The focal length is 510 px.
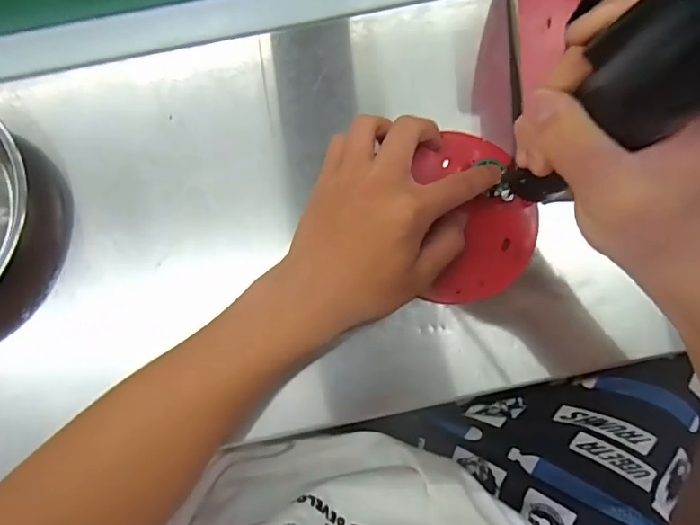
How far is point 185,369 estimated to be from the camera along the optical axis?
30.5cm

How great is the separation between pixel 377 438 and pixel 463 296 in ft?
0.522

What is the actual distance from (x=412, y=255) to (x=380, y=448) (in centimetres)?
19.9

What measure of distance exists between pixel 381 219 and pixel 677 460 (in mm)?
395

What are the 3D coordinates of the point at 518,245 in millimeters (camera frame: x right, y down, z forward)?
(115, -12, 358)

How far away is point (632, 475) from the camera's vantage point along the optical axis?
19.13 inches

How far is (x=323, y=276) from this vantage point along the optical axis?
0.972ft

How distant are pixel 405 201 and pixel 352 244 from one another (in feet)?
0.136

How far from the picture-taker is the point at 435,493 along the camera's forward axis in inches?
16.08

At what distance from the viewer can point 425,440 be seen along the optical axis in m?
0.496

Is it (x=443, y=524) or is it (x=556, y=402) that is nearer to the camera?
(x=443, y=524)

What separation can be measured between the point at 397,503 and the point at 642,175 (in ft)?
0.989

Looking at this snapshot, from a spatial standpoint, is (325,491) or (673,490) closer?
(325,491)

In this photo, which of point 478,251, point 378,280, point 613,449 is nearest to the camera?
point 378,280

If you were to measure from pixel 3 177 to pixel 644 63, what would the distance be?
0.399 meters

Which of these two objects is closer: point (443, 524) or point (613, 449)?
point (443, 524)

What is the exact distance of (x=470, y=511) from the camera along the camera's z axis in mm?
404

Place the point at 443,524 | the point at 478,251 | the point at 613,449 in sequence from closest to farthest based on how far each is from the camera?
the point at 478,251, the point at 443,524, the point at 613,449

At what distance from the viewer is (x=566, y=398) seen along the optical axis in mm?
528

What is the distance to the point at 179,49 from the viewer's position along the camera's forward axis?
0.384 m

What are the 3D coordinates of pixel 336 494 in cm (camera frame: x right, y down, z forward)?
(-1.1, 17.1, 39.5)

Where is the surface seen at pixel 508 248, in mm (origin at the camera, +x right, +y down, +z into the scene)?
(108, -11, 357)

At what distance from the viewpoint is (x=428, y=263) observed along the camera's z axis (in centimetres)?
32.2
